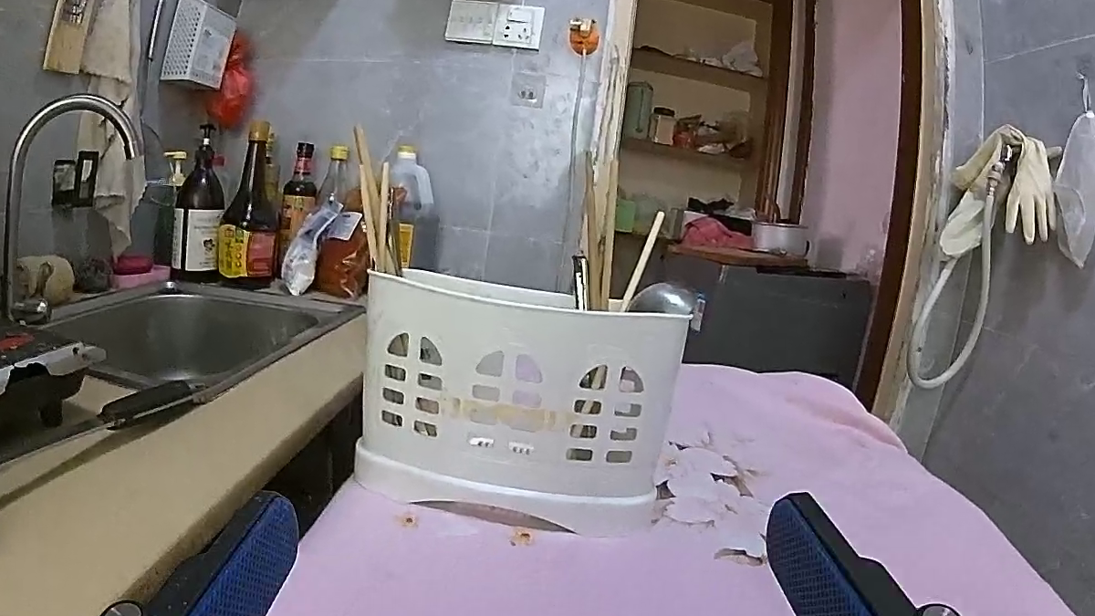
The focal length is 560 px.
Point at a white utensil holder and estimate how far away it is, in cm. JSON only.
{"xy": [516, 397], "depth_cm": 29.3}
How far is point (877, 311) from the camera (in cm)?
110.2
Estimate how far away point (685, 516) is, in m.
0.331
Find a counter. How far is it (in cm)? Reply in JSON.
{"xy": [68, 497], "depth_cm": 21.8}
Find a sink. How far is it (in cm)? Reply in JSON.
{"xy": [187, 333], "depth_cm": 73.8}
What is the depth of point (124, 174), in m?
0.631
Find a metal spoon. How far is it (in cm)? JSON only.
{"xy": [666, 298], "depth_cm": 32.5}
